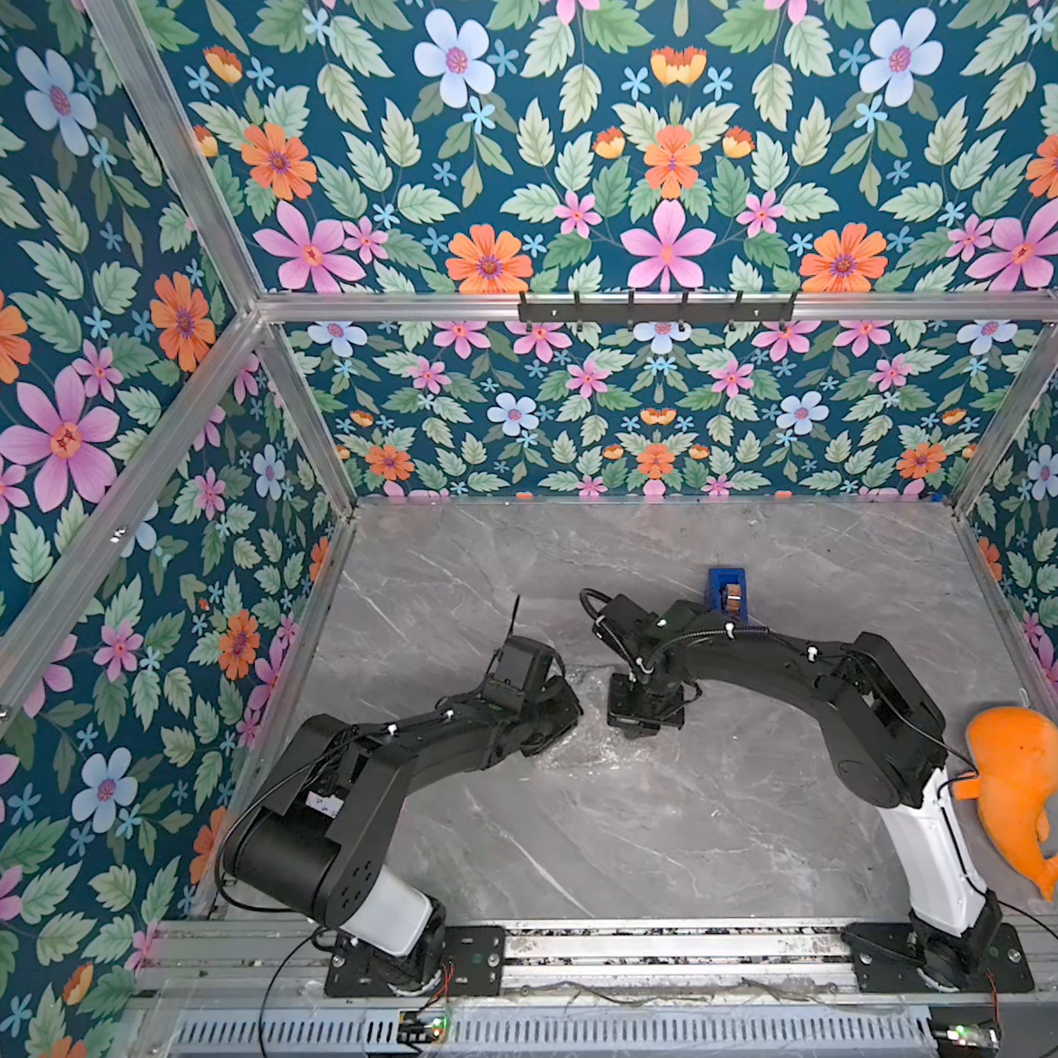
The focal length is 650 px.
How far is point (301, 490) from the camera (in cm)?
114.1
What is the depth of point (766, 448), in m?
1.179
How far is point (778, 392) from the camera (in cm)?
109.4
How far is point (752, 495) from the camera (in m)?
1.250
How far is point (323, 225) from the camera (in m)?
0.873
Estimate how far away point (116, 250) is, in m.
0.720
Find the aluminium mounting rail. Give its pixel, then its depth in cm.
(182, 963), 76.7 cm
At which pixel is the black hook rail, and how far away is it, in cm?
(631, 311), 93.6 cm
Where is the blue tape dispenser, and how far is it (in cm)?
(733, 587), 100.8 cm
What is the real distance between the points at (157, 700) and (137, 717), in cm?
3.5
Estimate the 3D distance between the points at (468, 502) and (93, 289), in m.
0.654
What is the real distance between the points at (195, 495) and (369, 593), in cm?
31.2
